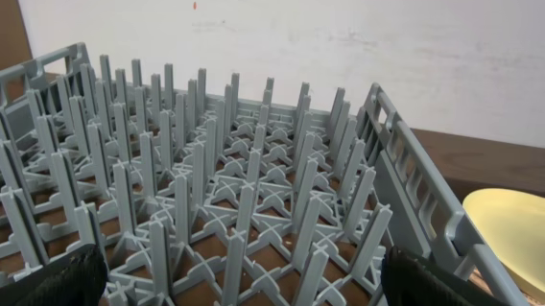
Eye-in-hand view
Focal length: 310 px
The yellow plate at pixel (505,211): left or right of the hand?
=> Right!
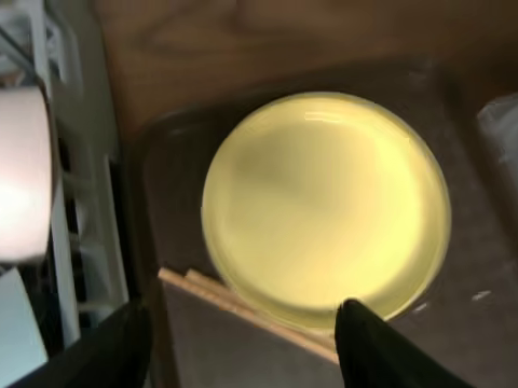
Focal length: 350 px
The yellow plate at pixel (326,203): left or right of the hand?
=> Right!
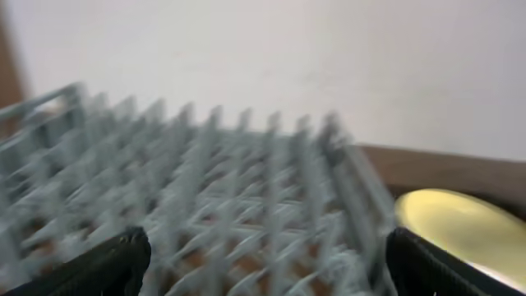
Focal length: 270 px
The yellow plate at pixel (457,221): left or right of the hand?
=> Right!
